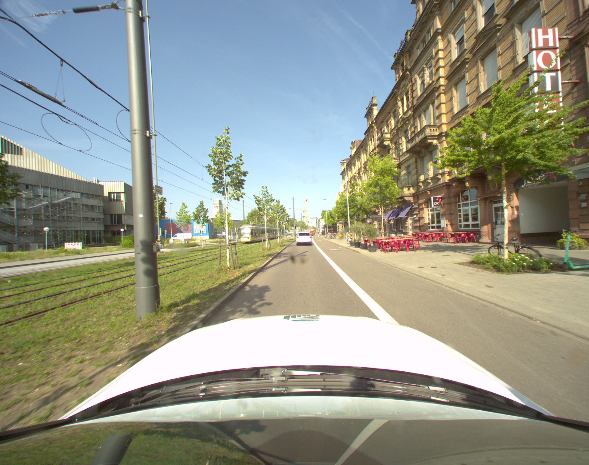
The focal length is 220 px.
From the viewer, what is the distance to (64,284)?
793 centimetres

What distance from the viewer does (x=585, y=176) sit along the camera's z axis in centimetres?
897

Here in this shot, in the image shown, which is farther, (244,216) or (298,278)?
(244,216)

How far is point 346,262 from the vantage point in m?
10.8

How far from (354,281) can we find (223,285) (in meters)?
3.83

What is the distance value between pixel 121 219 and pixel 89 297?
74.0 meters

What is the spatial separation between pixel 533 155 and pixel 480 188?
27.0ft

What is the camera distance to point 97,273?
1055 cm

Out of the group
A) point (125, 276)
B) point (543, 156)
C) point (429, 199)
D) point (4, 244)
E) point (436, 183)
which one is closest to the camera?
point (543, 156)

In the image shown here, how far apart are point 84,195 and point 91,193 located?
5451 mm

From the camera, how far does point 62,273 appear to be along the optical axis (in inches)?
436

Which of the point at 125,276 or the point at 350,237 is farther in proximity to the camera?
the point at 350,237

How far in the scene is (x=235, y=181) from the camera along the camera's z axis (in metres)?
9.00

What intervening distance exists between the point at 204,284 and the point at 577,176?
50.0ft

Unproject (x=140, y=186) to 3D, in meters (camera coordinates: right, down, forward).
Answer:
(-2.85, -0.80, 3.96)

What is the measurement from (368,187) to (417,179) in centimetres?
574

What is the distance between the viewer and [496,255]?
794cm

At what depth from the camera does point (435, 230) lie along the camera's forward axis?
19.0m

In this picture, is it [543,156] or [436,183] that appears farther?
[436,183]

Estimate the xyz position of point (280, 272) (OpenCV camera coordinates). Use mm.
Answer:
(-697, 1557, 8454)

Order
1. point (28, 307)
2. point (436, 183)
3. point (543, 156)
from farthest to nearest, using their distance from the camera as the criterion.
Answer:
point (436, 183) > point (543, 156) > point (28, 307)

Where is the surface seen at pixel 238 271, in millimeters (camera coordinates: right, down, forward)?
(-2316, 1534, 8550)

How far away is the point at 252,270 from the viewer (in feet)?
27.2
